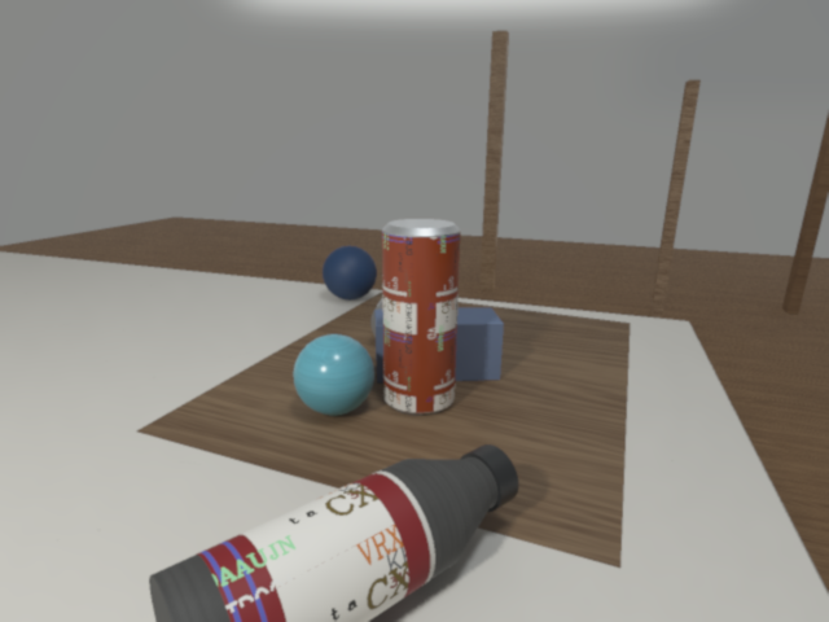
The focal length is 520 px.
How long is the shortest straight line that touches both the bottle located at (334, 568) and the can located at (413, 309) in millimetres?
around 90 millimeters

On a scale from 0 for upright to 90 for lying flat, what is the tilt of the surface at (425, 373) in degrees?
around 0°

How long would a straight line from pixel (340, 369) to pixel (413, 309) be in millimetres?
around 63 millimeters

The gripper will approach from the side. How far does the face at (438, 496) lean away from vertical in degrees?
around 53°

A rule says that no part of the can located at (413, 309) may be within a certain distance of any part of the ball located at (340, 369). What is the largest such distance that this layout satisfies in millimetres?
around 8 millimeters

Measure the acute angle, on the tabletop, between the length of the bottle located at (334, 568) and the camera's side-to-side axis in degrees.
around 39°

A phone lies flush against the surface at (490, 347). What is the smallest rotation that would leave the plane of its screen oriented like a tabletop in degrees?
around 90°

